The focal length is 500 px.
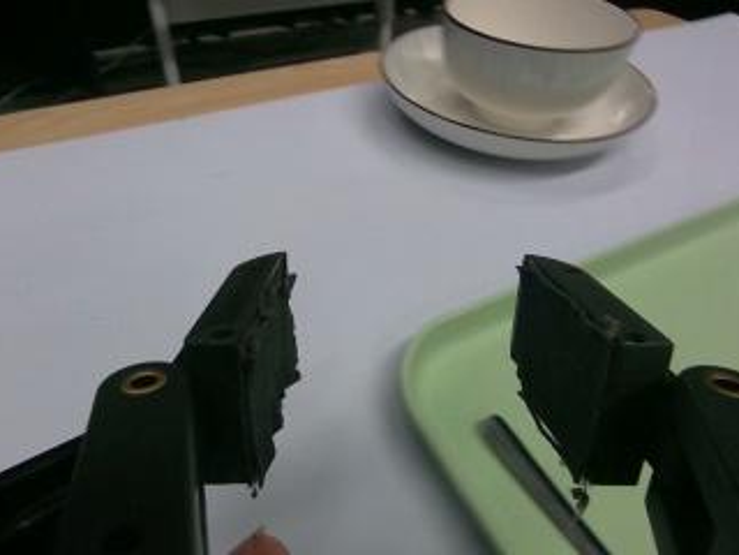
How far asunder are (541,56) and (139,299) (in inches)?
9.28

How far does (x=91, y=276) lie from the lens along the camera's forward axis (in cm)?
23.2

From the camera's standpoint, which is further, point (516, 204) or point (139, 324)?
point (516, 204)

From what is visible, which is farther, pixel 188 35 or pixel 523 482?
pixel 188 35

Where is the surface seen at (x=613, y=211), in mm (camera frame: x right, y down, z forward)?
(139, -38, 290)

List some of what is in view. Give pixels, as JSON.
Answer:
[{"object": "cup", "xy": [539, 45]}]

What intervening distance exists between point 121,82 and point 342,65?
1.579 metres

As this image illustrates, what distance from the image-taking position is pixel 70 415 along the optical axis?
18.2 cm

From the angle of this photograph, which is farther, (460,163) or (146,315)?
(460,163)

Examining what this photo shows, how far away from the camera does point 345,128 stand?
1.113 ft

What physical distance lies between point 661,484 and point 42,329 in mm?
226

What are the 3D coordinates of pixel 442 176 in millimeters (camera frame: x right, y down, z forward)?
(44, -61, 304)

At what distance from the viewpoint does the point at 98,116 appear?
37.1 cm

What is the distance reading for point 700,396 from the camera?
67 mm

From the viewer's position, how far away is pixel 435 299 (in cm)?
23.3

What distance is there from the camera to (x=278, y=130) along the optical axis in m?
0.332

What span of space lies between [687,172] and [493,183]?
13.2 centimetres

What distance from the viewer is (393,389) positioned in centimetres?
19.7
